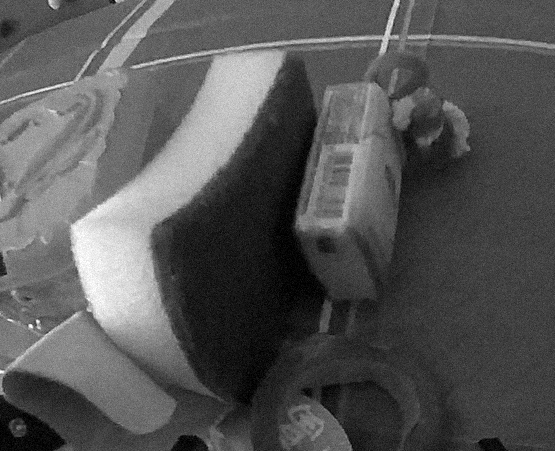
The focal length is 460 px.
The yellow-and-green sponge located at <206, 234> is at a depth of 4.3 in.
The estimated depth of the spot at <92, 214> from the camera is 4.2 in.
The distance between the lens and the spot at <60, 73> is 14.2 in.
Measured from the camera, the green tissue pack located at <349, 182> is 5.3 in away.
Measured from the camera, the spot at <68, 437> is 4.1 in away.
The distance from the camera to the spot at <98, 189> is 4.6 in.
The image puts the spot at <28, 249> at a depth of 4.5 in.
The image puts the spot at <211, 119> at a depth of 5.2 in.
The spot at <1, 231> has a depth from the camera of 4.7 in.
